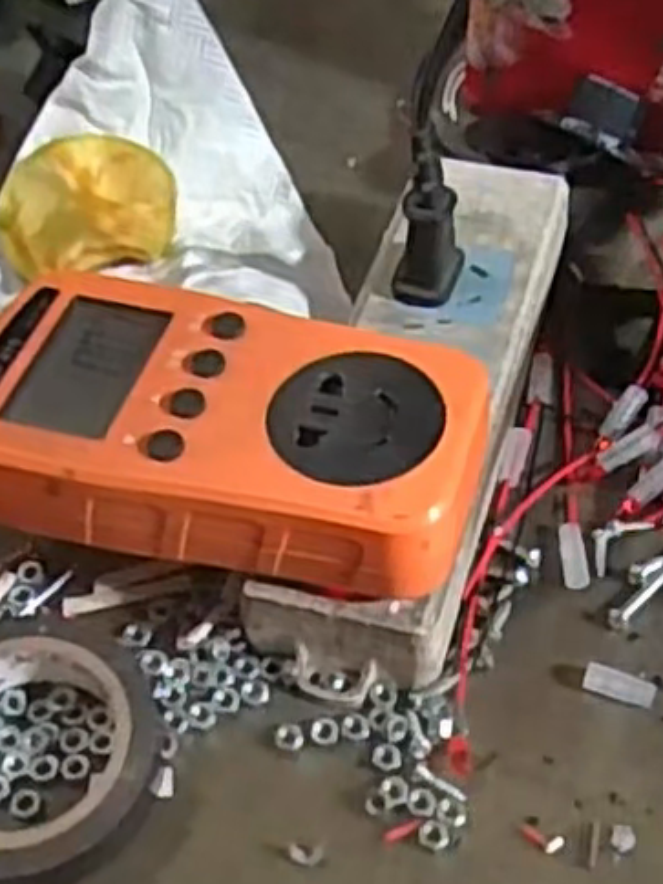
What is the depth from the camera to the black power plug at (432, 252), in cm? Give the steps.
Edges: (443, 184), (426, 306)
Physical span parallel to the image plane ≈ 3.6 cm
Span in pixels = sqrt((443 - 426)^2 + (306 - 184)^2) = 123 px
Focal length ≈ 1180 px
Distance from the camera = focal length * physical span / span in pixels = 1180 * 3.6 / 123 = 34.5 cm
